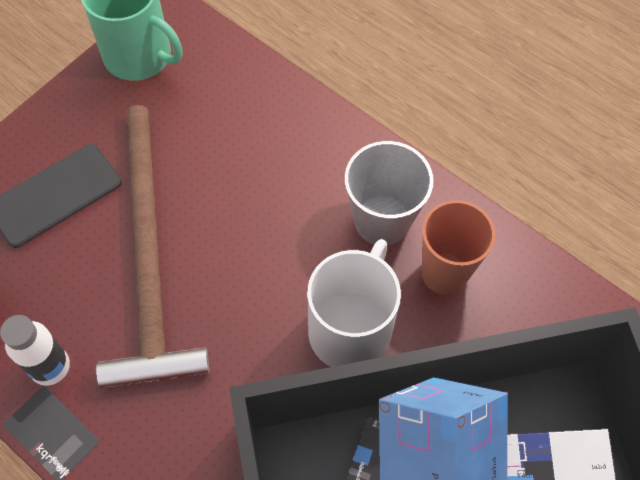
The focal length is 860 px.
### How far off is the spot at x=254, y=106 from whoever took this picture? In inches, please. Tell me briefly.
The depth is 40.6 in.

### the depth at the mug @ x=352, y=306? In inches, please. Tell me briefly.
I'd say 36.0 in.

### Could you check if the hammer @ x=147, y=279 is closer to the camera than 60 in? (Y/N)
Y

